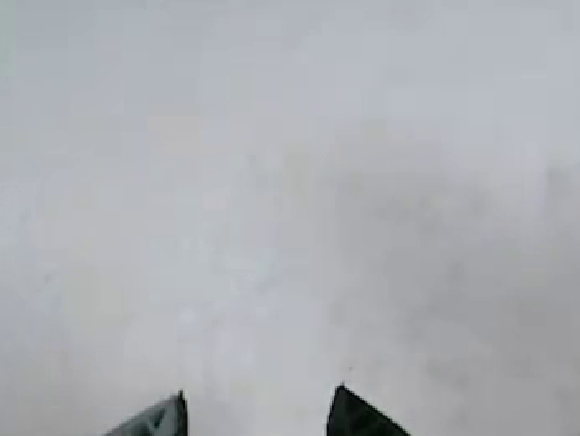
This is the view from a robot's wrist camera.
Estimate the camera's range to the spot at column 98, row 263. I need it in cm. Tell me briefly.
25.5 centimetres or so.
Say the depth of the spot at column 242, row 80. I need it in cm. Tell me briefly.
It's about 29.9 centimetres away.
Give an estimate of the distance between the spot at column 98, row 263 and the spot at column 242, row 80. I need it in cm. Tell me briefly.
Best guess: 9.5 centimetres.
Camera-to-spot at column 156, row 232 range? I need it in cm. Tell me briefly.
Around 25.9 centimetres.
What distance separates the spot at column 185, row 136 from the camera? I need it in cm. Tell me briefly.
Roughly 28.5 centimetres.
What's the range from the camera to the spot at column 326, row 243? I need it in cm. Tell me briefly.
It's 24.4 centimetres away.
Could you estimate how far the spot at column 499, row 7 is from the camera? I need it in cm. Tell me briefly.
It's roughly 29.7 centimetres from the lens.
